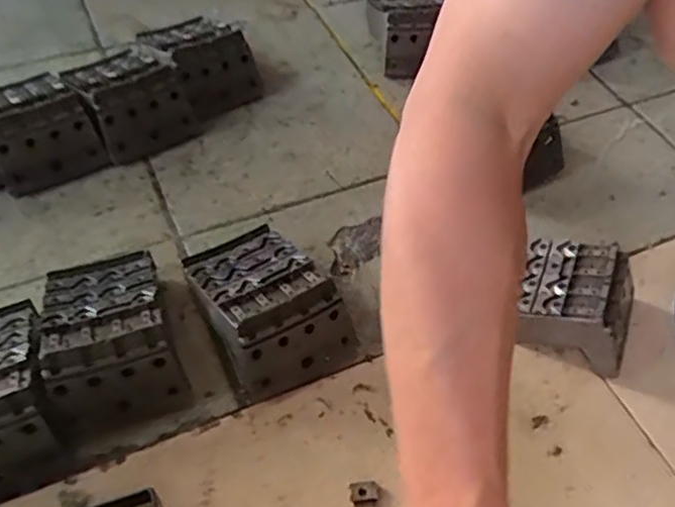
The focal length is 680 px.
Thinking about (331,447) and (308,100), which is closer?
(331,447)

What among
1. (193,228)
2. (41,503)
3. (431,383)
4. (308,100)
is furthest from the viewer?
(308,100)

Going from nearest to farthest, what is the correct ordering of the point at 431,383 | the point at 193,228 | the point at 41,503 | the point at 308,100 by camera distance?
1. the point at 431,383
2. the point at 41,503
3. the point at 193,228
4. the point at 308,100

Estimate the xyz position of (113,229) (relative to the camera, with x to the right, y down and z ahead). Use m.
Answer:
(-0.196, -0.021, 0.612)

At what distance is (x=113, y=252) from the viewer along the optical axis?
59.1 centimetres

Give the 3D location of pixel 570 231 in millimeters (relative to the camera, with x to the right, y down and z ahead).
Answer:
(217, -20, 620)

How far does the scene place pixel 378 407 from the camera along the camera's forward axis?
504 mm

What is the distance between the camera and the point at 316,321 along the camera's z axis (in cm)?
50.1

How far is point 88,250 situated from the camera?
1.952 ft

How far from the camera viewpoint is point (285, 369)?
1.642ft

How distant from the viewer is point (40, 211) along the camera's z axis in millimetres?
622

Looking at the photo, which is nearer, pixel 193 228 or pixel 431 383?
pixel 431 383

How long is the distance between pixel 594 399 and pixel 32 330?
41.5cm

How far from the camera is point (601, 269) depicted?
1.693 feet

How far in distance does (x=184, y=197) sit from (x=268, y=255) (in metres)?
0.140

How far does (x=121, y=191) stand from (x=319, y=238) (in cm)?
19.0

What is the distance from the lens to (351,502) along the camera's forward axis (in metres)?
0.459

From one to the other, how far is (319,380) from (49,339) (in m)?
0.190

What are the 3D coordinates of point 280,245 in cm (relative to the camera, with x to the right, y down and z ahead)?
(-4.5, -0.6, 55.4)

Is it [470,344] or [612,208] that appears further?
[612,208]

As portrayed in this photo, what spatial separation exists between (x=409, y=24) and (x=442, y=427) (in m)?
0.544

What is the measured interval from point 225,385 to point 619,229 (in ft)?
1.263

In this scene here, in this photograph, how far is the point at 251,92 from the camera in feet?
2.377
